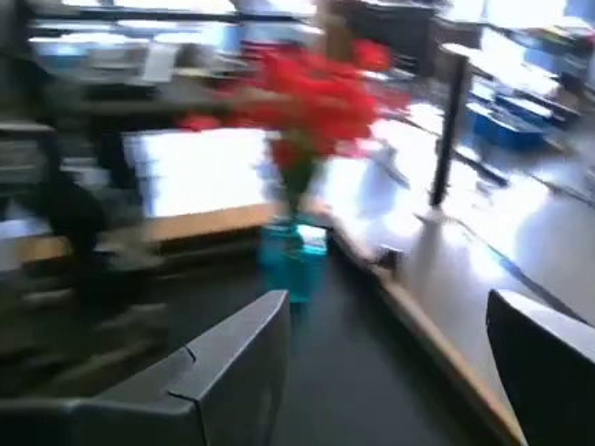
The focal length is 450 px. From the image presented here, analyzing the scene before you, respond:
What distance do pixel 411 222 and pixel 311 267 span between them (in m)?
2.062

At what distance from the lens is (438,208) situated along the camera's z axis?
2.673 metres

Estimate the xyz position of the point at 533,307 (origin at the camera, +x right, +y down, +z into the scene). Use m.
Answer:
(0.048, 0.017, 0.085)

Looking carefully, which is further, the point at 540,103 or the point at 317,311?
the point at 540,103

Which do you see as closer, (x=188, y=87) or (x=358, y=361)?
(x=358, y=361)

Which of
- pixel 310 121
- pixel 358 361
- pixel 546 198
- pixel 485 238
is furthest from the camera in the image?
pixel 546 198

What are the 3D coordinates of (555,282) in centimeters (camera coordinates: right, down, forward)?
(126.8, 29.4, 205.1)

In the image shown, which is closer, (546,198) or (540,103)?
(546,198)

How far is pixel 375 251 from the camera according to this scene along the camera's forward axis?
2.226 ft

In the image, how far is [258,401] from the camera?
0.266 feet

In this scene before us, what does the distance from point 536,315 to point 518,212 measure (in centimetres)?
291.8

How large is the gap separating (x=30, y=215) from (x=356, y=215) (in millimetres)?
2170

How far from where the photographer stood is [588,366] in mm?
62

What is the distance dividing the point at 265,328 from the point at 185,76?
1.107 metres

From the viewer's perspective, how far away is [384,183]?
2.992 m

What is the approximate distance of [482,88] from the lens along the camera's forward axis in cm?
322.8

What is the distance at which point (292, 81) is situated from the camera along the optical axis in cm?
45.5

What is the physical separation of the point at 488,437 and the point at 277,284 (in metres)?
0.310

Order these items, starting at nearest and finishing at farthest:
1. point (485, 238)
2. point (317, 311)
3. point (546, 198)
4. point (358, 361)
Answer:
point (358, 361)
point (317, 311)
point (485, 238)
point (546, 198)

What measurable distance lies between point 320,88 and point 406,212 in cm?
228.7

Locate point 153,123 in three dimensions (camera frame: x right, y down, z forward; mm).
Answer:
(-279, -196, 924)

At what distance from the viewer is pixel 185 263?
0.681m

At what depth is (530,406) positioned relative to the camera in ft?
0.261
